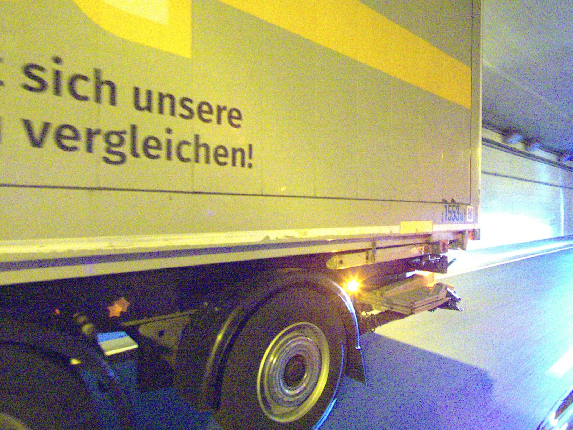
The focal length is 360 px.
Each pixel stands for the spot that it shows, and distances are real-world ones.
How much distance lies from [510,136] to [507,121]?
1324mm

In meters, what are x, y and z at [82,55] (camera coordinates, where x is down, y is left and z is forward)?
(-0.59, 0.78, 1.38)

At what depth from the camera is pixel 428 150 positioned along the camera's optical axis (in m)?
3.08

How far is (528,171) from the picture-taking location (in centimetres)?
1562

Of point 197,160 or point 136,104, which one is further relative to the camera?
point 197,160

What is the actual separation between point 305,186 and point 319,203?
232mm

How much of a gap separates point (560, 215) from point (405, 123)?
68.9 ft

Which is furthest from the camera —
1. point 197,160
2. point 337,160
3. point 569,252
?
point 569,252

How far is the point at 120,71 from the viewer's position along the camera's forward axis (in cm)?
142

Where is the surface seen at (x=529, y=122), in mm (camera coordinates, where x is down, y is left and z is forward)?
(-3275, -8879, 12728)

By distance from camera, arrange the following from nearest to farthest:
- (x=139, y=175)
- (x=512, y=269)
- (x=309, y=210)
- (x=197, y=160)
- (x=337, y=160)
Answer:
(x=139, y=175) < (x=197, y=160) < (x=309, y=210) < (x=337, y=160) < (x=512, y=269)

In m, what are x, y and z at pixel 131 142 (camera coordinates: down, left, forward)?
(-0.30, 0.66, 1.53)

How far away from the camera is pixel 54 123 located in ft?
4.32

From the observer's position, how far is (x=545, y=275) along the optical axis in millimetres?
8106

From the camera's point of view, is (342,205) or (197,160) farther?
(342,205)

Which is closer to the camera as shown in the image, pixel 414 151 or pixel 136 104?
pixel 136 104

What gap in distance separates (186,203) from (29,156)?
1.89ft

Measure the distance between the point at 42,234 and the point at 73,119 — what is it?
1.38ft

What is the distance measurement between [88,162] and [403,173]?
2.22 meters

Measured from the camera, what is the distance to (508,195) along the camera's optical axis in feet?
46.5

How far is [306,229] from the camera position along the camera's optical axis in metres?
2.30

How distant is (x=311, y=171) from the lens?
2.22 meters

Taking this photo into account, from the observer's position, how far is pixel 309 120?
7.22 feet
